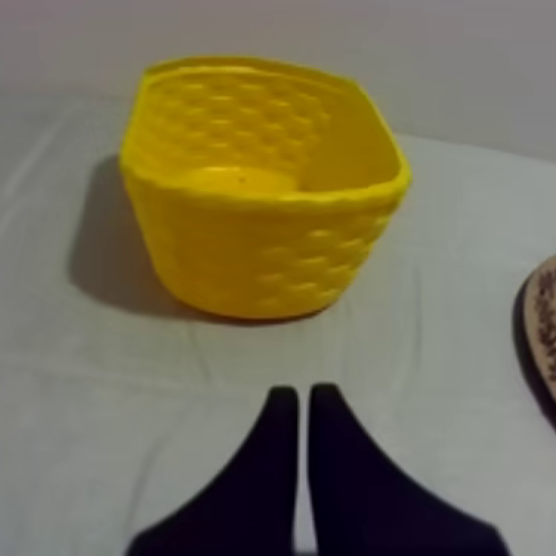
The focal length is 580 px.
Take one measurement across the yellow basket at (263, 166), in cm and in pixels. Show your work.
True size ~ 17.0 cm
Opposite edges: (122, 161), (388, 217)
Apparent size = sqrt((388 - 122)**2 + (217 - 161)**2) = 272 px
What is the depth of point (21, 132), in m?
0.58
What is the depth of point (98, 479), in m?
0.29
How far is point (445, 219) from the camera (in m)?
0.57
